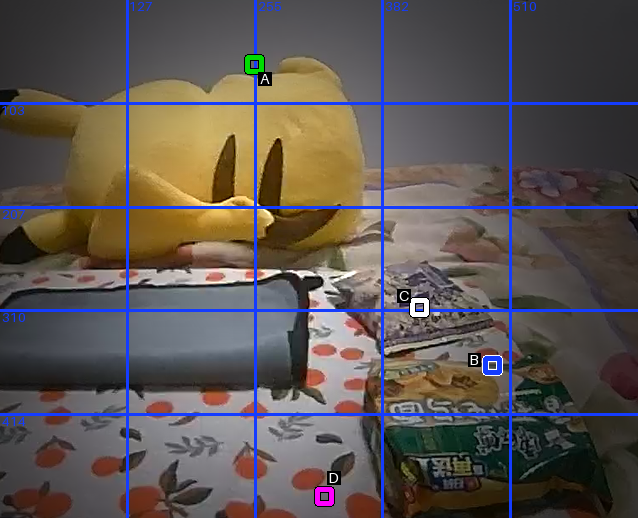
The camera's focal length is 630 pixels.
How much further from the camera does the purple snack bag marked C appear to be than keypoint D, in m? 0.196 m
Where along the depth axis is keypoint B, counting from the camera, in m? 0.416 m
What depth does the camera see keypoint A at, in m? 1.705 m
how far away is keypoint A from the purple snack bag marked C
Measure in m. 1.336 m
